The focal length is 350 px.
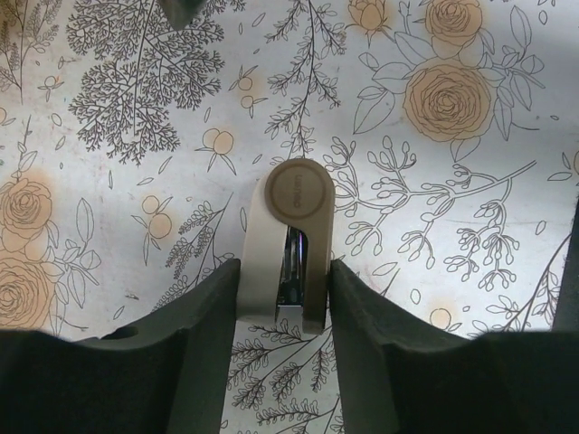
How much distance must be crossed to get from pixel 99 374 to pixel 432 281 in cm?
13.7

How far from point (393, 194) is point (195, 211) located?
0.292 ft

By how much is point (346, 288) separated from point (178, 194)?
93 mm

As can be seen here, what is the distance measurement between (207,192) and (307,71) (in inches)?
2.86

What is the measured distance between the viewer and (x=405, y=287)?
5.93 inches

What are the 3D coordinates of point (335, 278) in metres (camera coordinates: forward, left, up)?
(0.122, -0.015, -0.020)

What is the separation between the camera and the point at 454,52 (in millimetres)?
161

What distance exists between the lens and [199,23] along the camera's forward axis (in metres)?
0.170

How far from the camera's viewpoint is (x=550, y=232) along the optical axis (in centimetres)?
15.0

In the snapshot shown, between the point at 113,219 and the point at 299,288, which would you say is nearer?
the point at 299,288

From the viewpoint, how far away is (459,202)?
0.153m

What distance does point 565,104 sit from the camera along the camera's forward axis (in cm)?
15.5

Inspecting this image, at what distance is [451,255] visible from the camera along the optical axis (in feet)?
0.495

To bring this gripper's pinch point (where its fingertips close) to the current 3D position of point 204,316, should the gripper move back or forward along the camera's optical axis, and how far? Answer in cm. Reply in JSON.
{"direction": "back", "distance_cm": 6.3}

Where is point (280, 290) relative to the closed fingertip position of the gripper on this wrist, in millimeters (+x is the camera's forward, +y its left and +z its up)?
(-17, 0, -7)

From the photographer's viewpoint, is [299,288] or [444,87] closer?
[299,288]

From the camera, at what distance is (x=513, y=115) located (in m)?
0.156

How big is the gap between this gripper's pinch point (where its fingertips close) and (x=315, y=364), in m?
0.045

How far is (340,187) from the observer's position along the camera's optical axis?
157 millimetres

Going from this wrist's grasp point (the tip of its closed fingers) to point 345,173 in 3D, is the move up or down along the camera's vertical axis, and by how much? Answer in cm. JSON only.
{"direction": "up", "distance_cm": 4.0}

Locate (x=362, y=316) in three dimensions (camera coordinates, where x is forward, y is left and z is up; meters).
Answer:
(0.086, -0.017, -0.023)

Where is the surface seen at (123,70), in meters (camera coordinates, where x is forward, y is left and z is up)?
(0.169, 0.082, 0.074)

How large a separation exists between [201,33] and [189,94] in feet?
0.104

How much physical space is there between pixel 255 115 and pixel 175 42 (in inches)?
2.16
